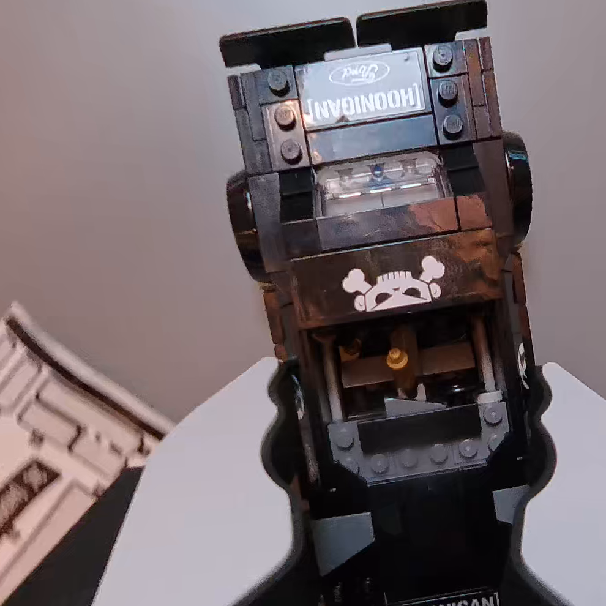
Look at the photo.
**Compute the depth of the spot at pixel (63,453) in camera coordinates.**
15.9 cm

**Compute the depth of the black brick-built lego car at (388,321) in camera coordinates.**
12.1 cm

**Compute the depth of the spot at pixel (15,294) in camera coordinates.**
17.5 cm

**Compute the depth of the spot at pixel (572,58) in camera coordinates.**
15.0 cm

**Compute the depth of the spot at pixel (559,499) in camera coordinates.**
7.0 cm

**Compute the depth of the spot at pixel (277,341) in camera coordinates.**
13.6 cm

